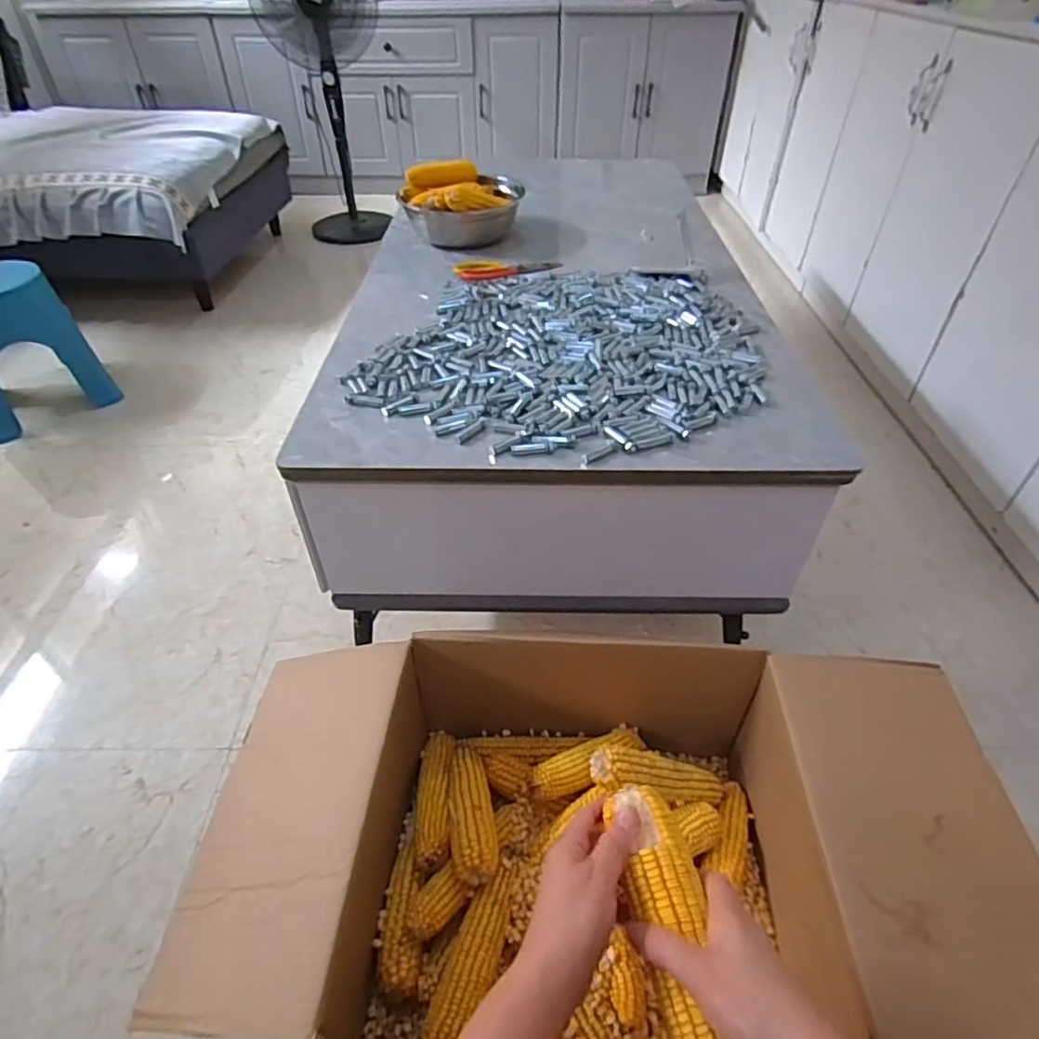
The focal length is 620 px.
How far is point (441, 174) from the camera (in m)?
1.24
